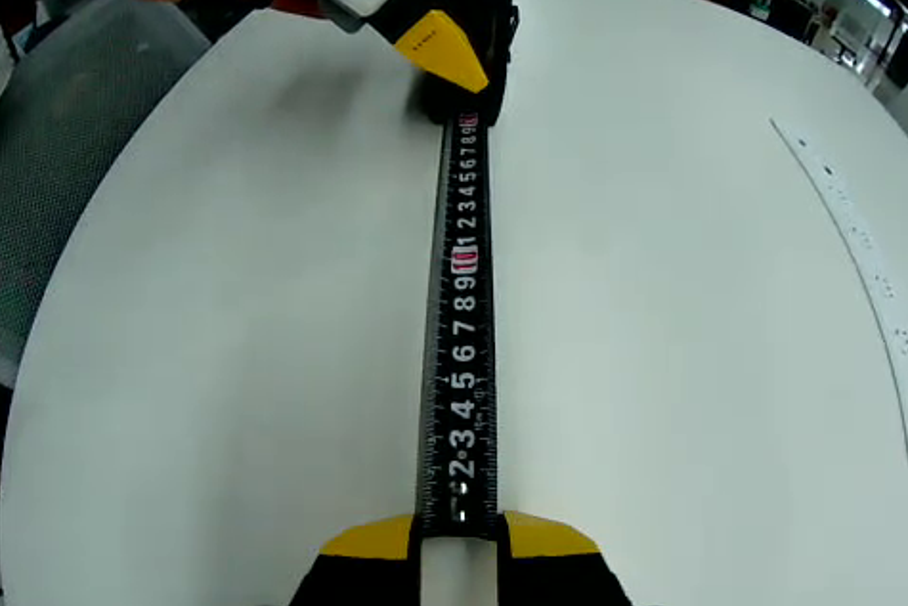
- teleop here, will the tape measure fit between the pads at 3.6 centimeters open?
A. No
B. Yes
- B
